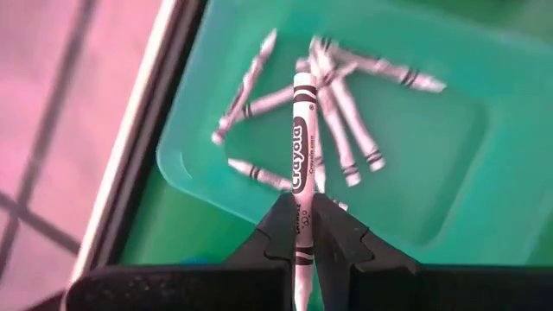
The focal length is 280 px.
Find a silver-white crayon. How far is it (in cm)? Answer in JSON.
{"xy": [268, 46], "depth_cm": 20.1}
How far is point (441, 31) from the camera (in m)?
0.184
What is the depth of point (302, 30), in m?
0.201
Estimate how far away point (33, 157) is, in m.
1.142
